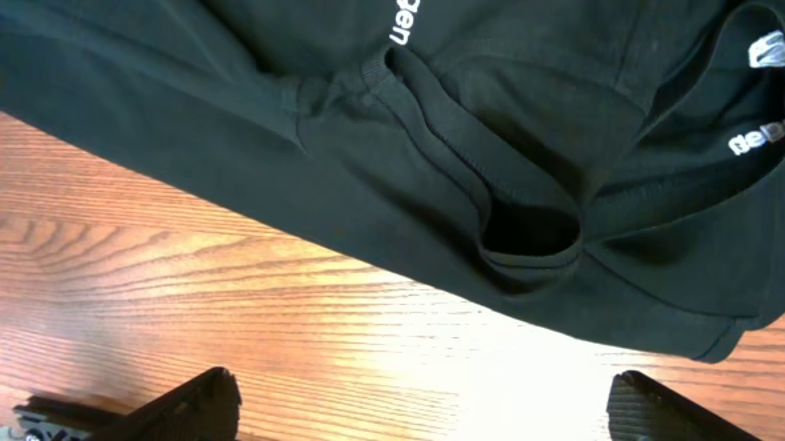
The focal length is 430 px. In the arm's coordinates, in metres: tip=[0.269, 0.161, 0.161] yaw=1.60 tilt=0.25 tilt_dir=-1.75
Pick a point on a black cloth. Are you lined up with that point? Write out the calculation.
Black cloth: pixel (496, 155)
Where the gripper would land: (489, 207)
Offset right in the picture ≈ 0.002 m
Offset up in the picture ≈ 0.026 m
Picture right, in the arm's axes = (cos(yaw), sin(yaw)) = (cos(1.60), sin(1.60)) = (-0.029, 1.000)
Picture up, in the arm's axes = (-sin(yaw), cos(yaw)) = (-1.000, -0.029)
Move = offset right × picture right + offset up × picture up = 0.002 × (-0.029, 1.000) + 0.026 × (-1.000, -0.029) = (-0.026, 0.001) m
Goal = tip + move = (0.269, 0.161) + (-0.026, 0.001) = (0.243, 0.162) m
Length of the move = √((-0.026)² + 0.001²) = 0.026 m
Lined up (within 0.02 m)? 0.026 ≥ 0.02, so no
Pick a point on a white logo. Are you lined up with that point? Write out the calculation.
White logo: pixel (771, 131)
Where the gripper would land: (489, 207)
Offset right in the picture ≈ 0.116 m
Offset up in the picture ≈ 0.042 m
Picture right, in the arm's axes = (cos(yaw), sin(yaw)) = (cos(1.60), sin(1.60)) = (-0.029, 1.000)
Picture up, in the arm's axes = (-sin(yaw), cos(yaw)) = (-1.000, -0.029)
Move = offset right × picture right + offset up × picture up = 0.116 × (-0.029, 1.000) + 0.042 × (-1.000, -0.029) = (-0.045, 0.115) m
Goal = tip + move = (0.269, 0.161) + (-0.045, 0.115) = (0.224, 0.276) m
Length of the move = √((-0.045)² + 0.115²) = 0.123 m
Lined up (within 0.02 m)? 0.123 ≥ 0.02, so no
